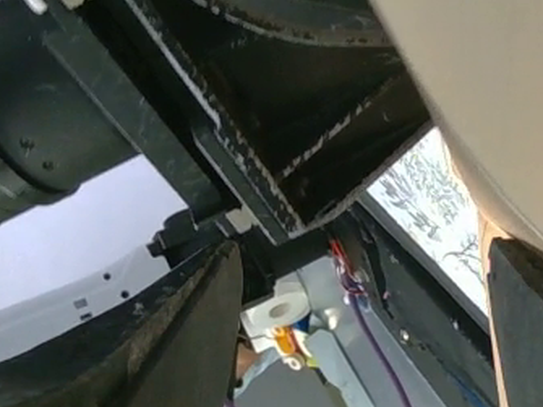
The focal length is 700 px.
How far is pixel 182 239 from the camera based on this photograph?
0.54 m

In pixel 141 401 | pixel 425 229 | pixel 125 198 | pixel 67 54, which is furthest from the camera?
pixel 125 198

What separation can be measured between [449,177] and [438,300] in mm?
132

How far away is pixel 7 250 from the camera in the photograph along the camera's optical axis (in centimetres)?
84.3

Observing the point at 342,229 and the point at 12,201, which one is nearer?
the point at 12,201

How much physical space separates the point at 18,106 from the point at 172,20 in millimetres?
53

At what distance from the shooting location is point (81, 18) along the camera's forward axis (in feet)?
0.51

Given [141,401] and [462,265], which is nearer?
[141,401]

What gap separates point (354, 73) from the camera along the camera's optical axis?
185 millimetres

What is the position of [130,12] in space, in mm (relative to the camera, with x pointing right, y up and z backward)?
(-30, 42, -157)

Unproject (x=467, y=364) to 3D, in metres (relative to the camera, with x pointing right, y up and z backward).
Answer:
(0.120, -0.098, -0.422)

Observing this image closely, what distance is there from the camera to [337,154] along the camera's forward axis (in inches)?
7.88

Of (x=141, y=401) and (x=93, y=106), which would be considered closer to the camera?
(x=141, y=401)

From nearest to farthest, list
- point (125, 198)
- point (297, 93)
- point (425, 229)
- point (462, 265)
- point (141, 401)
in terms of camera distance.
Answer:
point (141, 401), point (297, 93), point (462, 265), point (425, 229), point (125, 198)

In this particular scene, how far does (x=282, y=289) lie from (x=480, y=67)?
2.894ft

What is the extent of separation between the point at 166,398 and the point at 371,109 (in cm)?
11.7

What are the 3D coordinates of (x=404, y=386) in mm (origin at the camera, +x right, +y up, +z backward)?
(122, -166, -637)

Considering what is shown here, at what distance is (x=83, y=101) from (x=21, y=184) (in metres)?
0.03

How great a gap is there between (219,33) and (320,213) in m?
0.06

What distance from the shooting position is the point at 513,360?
0.12 meters

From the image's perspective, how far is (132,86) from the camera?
0.17 meters

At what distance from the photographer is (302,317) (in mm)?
1036

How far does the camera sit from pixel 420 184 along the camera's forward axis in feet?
1.18
